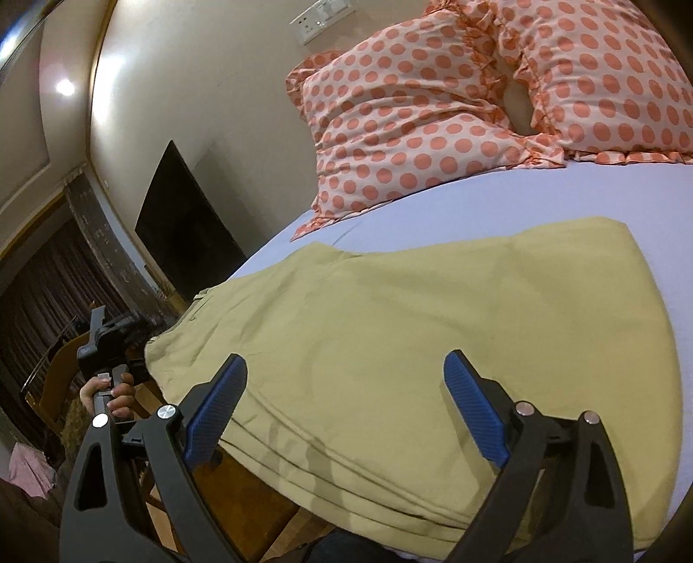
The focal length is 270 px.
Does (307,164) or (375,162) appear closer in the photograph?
(375,162)

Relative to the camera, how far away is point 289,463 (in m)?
0.127

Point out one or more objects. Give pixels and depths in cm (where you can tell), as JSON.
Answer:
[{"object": "wooden chair", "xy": [56, 381]}, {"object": "dark panel", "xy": [186, 229], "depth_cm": 101.0}, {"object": "white bed sheet", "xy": [606, 195]}]

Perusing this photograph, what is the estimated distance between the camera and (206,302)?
0.459m

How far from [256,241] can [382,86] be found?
849mm

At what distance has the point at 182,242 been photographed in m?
1.116

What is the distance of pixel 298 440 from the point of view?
0.137 m

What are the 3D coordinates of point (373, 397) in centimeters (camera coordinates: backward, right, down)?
(-14.3, 1.5, 6.7)

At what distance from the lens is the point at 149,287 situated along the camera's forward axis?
2542 millimetres

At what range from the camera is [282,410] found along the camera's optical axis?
16.1 centimetres

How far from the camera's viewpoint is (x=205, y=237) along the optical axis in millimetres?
960

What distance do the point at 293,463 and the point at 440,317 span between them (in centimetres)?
13.0

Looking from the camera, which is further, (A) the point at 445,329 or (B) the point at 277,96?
(B) the point at 277,96

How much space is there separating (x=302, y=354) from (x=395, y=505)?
136mm

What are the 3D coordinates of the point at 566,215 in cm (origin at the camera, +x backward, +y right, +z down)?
(-18.0, 20.5, -6.1)

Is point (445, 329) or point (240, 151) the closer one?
point (445, 329)

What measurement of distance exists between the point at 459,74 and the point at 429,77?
0.193 feet

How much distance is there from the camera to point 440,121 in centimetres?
38.5
